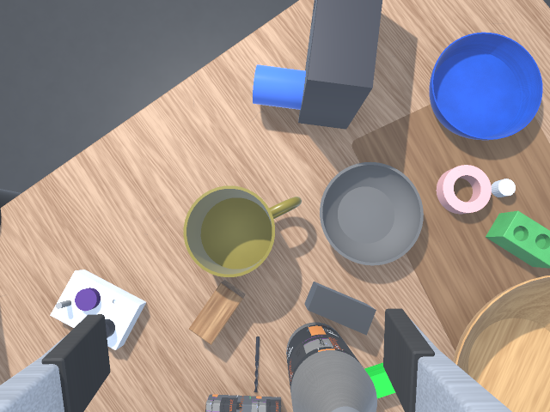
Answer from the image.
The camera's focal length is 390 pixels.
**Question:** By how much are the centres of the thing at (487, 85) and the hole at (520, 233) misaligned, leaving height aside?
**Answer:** 6.9 in.

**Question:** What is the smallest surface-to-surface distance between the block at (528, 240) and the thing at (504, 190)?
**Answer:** 0.8 in.

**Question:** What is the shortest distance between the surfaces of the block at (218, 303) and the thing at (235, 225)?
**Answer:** 0.4 in.

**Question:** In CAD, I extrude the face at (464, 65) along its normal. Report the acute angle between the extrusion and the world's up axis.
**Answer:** 0 degrees.

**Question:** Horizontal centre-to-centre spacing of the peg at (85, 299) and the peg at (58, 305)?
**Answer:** 0.9 in.

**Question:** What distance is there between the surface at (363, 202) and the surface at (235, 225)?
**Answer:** 6.1 in.

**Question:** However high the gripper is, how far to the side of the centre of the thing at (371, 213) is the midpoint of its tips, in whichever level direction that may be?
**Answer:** 5.4 in.

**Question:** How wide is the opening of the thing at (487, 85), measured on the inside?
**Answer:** 5.0 in.

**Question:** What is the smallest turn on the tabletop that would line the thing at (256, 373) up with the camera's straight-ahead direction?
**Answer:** 0 degrees.

